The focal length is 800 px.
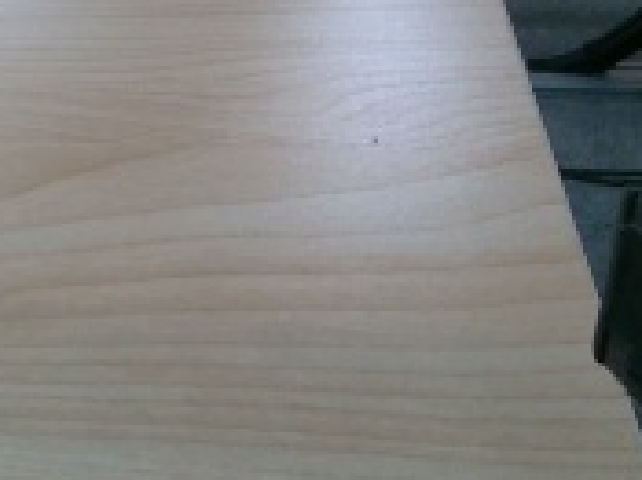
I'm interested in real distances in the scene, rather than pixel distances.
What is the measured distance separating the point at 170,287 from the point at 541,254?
0.077m

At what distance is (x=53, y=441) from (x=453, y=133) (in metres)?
0.121

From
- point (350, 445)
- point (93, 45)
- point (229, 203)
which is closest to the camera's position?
point (350, 445)

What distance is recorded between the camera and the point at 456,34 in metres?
0.238

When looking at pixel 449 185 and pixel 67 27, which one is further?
pixel 67 27

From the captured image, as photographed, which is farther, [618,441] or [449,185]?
[449,185]

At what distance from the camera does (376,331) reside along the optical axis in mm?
158

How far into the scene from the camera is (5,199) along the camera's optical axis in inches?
7.12

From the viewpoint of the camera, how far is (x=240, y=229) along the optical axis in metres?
0.176

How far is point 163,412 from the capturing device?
0.143 metres

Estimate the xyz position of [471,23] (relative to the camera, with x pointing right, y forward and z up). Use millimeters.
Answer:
(44, 242, 65)

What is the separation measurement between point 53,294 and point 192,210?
37mm

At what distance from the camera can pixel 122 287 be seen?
0.534ft

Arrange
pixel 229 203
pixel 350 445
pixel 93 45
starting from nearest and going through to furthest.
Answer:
pixel 350 445, pixel 229 203, pixel 93 45

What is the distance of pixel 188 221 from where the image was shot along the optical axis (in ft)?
0.583

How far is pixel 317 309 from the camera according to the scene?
0.530 ft

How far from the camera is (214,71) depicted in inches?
8.74

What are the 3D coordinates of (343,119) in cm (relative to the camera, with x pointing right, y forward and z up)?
(0.5, 20.7, 3.1)

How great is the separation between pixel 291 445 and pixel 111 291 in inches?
1.97

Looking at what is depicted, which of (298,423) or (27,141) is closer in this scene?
(298,423)

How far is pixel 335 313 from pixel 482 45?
0.110 metres

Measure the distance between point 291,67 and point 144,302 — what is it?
0.092m

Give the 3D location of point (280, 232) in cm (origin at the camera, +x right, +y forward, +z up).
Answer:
(-0.9, 17.6, 0.2)
